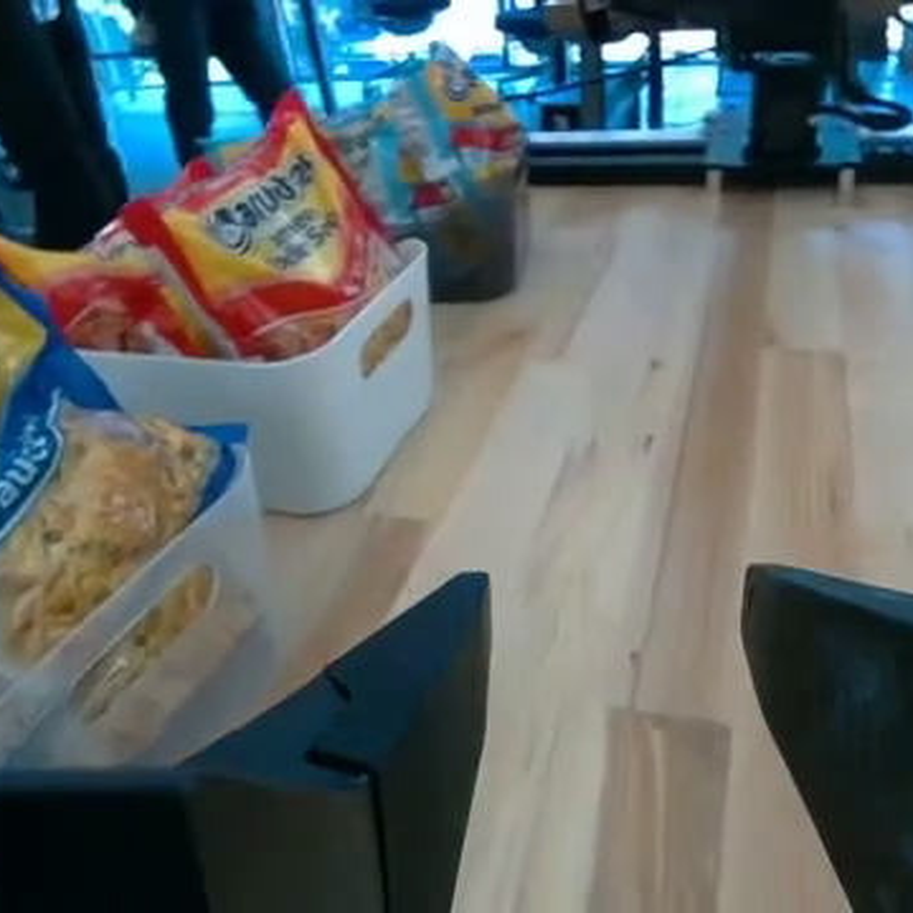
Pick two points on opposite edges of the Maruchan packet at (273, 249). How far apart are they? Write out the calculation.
Actual size ≈ 7.7 cm
Edges: (222, 176), (331, 332)
Apparent size = sqrt((331 - 222)^2 + (332 - 176)^2) = 190 px
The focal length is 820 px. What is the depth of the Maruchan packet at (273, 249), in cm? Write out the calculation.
Distance = focal length * actual size / apparent size = 820 * 7.7 / 190 = 33.2 cm
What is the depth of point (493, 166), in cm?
51.7
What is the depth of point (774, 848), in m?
0.22
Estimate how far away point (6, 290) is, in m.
0.24
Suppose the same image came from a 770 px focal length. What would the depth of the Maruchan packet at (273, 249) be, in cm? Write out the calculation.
Distance = focal length * actual size / apparent size = 770 * 7.7 / 190 = 31.2 cm
